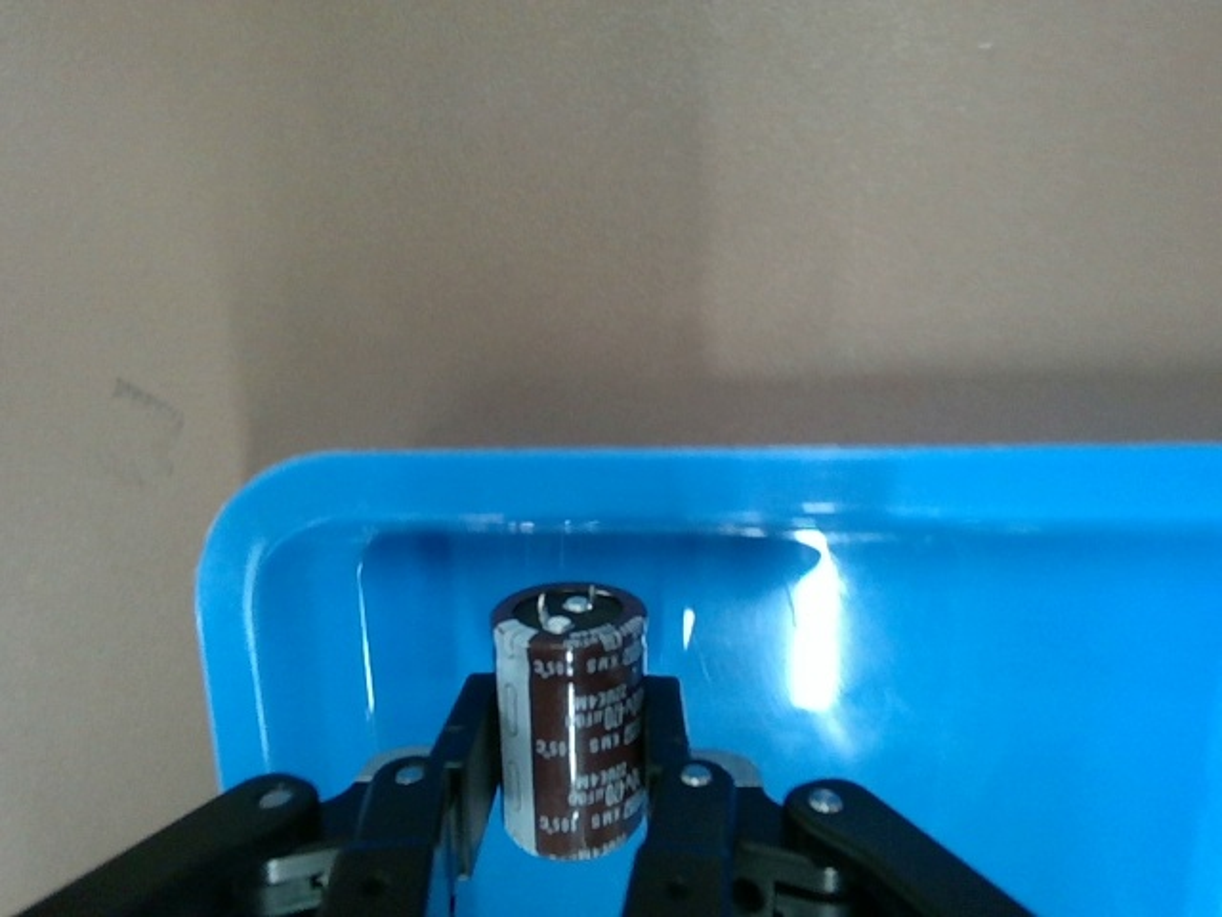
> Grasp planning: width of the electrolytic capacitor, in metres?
0.027m
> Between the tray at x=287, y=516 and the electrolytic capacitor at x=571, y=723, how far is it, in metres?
0.072m
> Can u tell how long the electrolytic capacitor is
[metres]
0.051m
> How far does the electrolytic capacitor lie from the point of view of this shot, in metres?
0.131m
